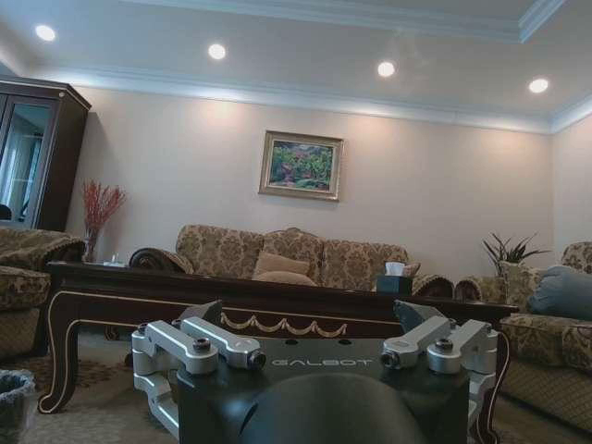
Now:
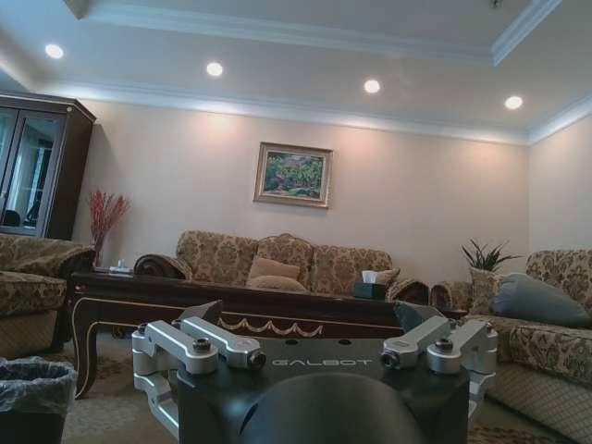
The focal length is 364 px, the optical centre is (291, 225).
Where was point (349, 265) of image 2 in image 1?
[362, 261]
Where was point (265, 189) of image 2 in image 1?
[270, 180]
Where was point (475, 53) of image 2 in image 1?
[501, 28]
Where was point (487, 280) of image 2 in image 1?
[522, 275]
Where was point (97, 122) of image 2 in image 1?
[92, 110]
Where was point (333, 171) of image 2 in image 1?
[343, 162]
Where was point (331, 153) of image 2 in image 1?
[341, 142]
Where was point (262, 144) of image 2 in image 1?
[267, 133]
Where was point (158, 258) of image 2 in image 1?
[156, 252]
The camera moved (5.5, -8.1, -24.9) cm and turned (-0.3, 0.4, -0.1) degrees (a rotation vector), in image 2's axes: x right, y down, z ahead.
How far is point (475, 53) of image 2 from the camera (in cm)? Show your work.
Match in image 1: (501, 28)
Lens distortion: small
Corrected for the turn = (501, 28) rotated by (0.3, -0.4, 0.1) degrees = (499, 27)
Disparity in y = 27 − 53 = -26 px
Pixels from centre = 27 − 225 = -198 px
Depth = (focal length × move down − pixels from centre × move ahead) / disparity = (364 × (-8.1) − (-198) × (-24.9)) / (-26) = (-2948.4 − 4930.2) / (-26) = -7878.6 / (-26) = 303.0 cm
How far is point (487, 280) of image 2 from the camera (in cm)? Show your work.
Match in image 1: (522, 275)
Lens distortion: small
Corrected for the turn = (522, 275) rotated by (0.3, -0.4, 0.1) degrees = (518, 273)
Disparity in x = 518 − 487 = 31 px
Pixels from centre = 518 − 291 = 227 px
Depth = (focal length × move right − pixels from centre × move ahead) / disparity = (364 × 5.5 − 227 × (-24.9)) / 31 = (2002 − (-5652.3)) / 31 = 7654.3 / 31 = 246.9 cm
